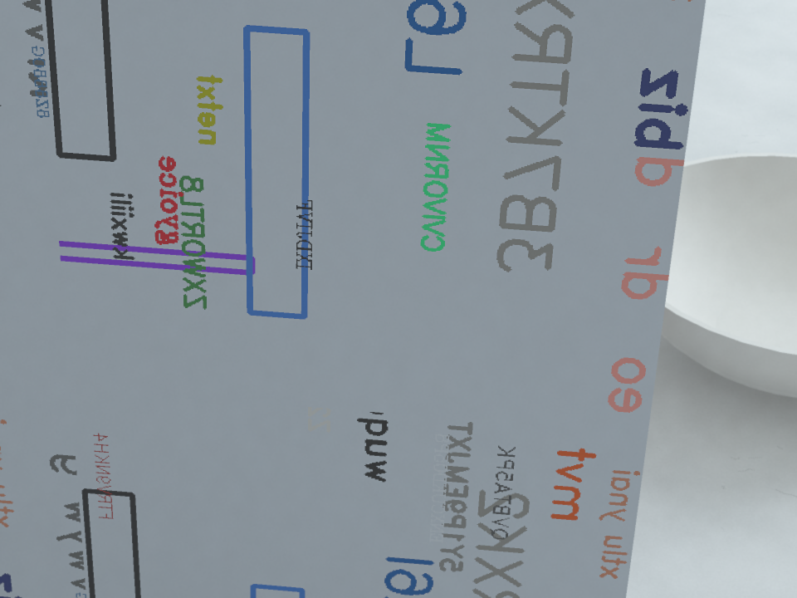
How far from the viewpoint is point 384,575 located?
1.743 feet

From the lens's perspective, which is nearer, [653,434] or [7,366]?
[7,366]

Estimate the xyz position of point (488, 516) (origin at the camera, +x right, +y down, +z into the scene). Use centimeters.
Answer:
(2.6, 6.2, 51.6)

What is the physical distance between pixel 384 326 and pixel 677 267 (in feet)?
1.178

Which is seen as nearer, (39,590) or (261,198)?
(261,198)

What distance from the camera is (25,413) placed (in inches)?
20.12

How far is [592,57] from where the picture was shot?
438mm

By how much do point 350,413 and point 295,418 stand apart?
0.016 m

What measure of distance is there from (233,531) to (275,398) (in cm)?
5.1

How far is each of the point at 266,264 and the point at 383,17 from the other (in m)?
0.078

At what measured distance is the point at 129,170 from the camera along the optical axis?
466 millimetres

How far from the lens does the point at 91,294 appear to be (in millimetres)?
488

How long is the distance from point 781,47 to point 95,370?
0.663 meters

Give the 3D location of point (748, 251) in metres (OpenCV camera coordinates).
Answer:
(0.162, -0.022, 0.837)

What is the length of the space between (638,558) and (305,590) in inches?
6.93

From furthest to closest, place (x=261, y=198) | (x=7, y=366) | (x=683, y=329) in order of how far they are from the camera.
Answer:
(x=683, y=329), (x=7, y=366), (x=261, y=198)

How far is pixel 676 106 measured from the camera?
1.453 ft

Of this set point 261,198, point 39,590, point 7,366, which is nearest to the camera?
point 261,198

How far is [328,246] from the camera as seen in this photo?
1.551 ft

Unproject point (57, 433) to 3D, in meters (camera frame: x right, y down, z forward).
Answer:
(-0.097, 0.038, 0.514)

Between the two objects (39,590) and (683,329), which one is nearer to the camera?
(39,590)

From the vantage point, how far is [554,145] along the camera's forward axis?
1.481ft

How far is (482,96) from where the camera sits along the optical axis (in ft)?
1.464
